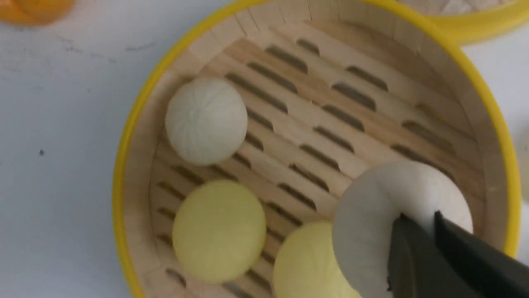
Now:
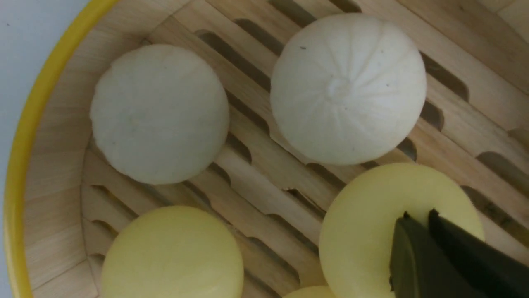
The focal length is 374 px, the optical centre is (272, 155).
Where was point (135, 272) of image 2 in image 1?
[196, 217]
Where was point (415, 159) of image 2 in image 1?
[364, 132]
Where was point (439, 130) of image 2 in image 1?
[374, 111]
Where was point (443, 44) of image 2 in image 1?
[369, 62]
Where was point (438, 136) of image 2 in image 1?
[374, 115]
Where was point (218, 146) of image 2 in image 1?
[242, 135]
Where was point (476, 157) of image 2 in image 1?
[400, 124]
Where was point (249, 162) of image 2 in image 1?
[262, 150]
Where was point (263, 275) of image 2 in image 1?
[278, 225]
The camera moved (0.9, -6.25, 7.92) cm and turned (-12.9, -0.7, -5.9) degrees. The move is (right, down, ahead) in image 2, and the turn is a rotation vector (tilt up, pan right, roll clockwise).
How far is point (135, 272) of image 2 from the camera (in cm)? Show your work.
Match in image 1: (196, 217)
Lens distortion: small
With the camera's turn undone = (196, 217) rotated by (12.9, 0.7, 5.9) degrees = (200, 125)
Parallax in y = 125 − 272 = -147 px
Pixels from centre = 125 − 155 = -30 px
Depth = (focal length × move down − pixels from centre × move ahead) ÷ parallax = (374 × (-6.25) − (-30) × 7.92) ÷ (-147) = (-2337.5 − (-237.6)) ÷ (-147) = -2099.9 ÷ (-147) = 14.3 cm
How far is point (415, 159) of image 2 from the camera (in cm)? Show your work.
Match in image 1: (364, 132)
Lens distortion: small
With the camera's turn undone = (364, 132) rotated by (12.9, 0.7, 5.9) degrees = (379, 55)
Parallax in y = 55 − 159 = -104 px
Pixels from centre = 55 − 155 = -100 px
Depth = (focal length × move down − pixels from centre × move ahead) ÷ parallax = (374 × (-6.25) − (-100) × 7.92) ÷ (-104) = (-2337.5 − (-792)) ÷ (-104) = -1545.5 ÷ (-104) = 14.9 cm
